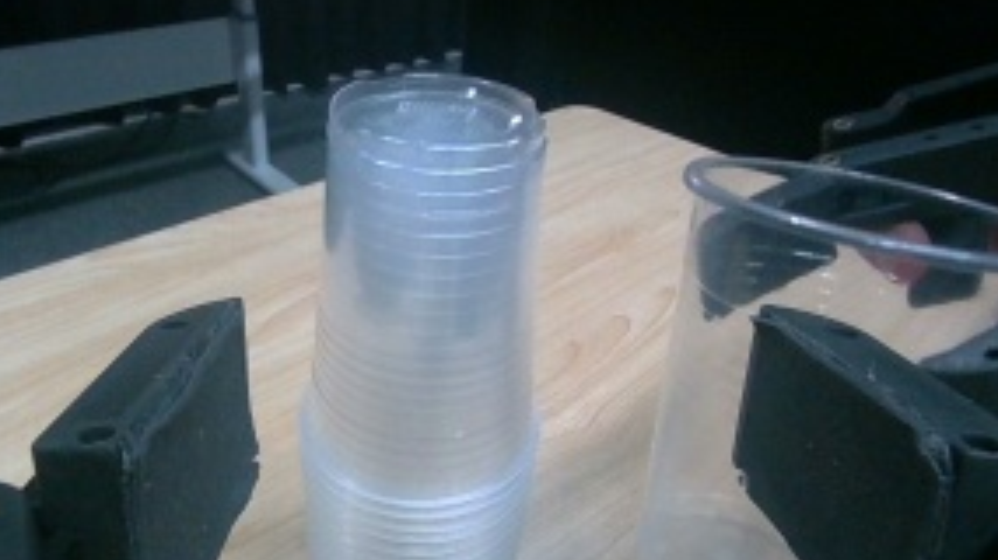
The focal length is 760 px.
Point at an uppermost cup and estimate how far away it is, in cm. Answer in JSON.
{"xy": [425, 120], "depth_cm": 16.8}
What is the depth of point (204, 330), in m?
0.094
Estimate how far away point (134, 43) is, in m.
1.599
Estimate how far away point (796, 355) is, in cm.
8.9
